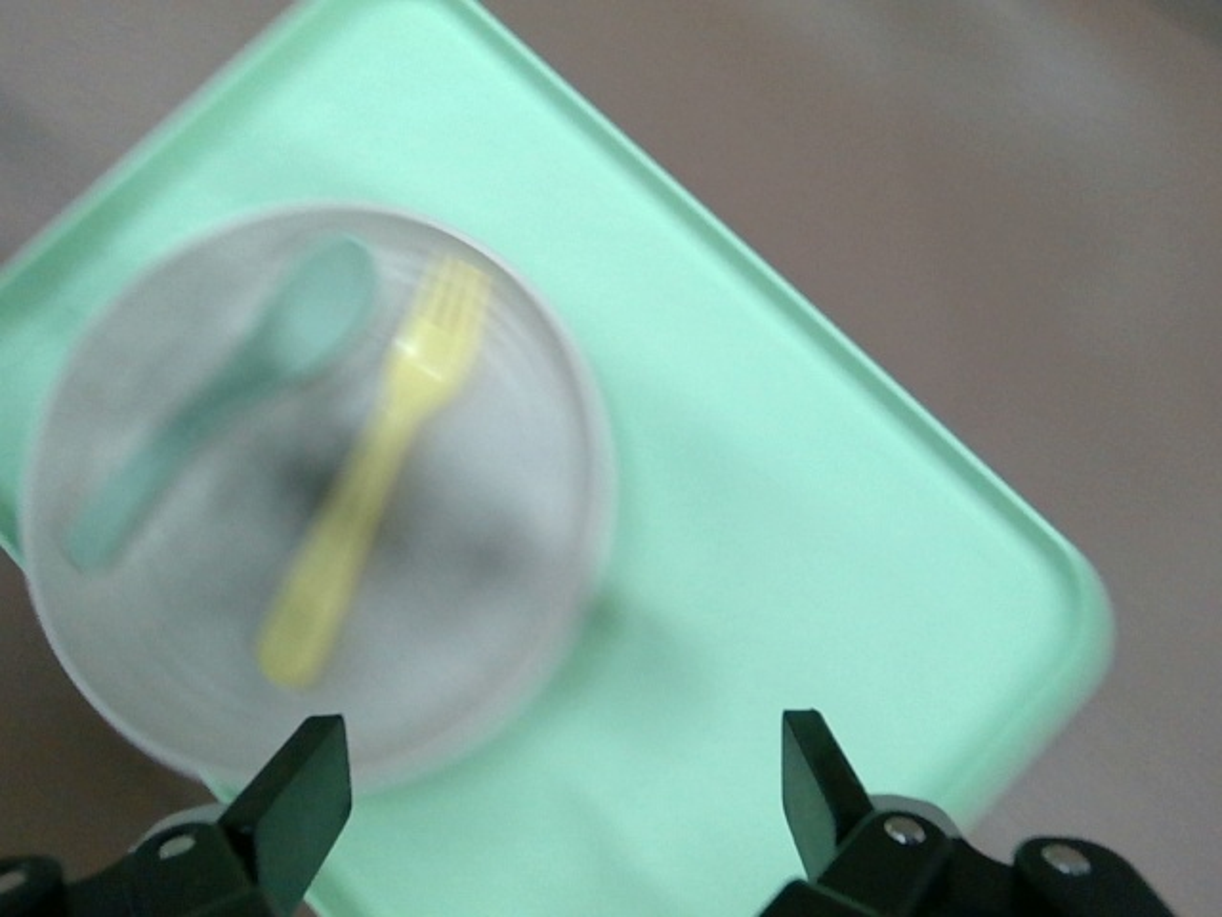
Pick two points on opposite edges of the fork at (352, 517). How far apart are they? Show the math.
Real span ≈ 16.2 cm
Edges: (272, 681), (475, 265)
Span in the image = √((475 − 272)² + (681 − 265)²) = 463 px
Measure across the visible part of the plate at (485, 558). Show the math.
Real span ≈ 20.2 cm
Edges: (27, 485), (611, 503)
Span in the image = √((611 − 27)² + (503 − 485)²) = 584 px
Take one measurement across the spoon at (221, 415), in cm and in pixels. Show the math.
Real span ≈ 15.0 cm
Edges: (87, 570), (367, 249)
Span in the image = √((367 − 87)² + (570 − 249)²) = 426 px
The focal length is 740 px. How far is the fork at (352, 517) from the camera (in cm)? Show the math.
Depth = focal length × real span ÷ span in the image = 740 × 16.2 ÷ 463 = 25.9 cm
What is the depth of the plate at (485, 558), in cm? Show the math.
Depth = focal length × real span ÷ span in the image = 740 × 20.2 ÷ 584 = 25.6 cm
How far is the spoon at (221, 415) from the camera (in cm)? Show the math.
Depth = focal length × real span ÷ span in the image = 740 × 15.0 ÷ 426 = 26.1 cm
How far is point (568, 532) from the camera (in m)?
0.26
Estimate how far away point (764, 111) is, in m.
0.29
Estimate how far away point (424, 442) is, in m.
0.27
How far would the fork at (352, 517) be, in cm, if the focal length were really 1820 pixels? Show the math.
Depth = focal length × real span ÷ span in the image = 1820 × 16.2 ÷ 463 = 63.7 cm
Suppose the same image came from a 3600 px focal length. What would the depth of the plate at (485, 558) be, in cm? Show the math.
Depth = focal length × real span ÷ span in the image = 3600 × 20.2 ÷ 584 = 124.5 cm
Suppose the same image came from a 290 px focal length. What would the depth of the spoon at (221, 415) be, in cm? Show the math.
Depth = focal length × real span ÷ span in the image = 290 × 15.0 ÷ 426 = 10.2 cm
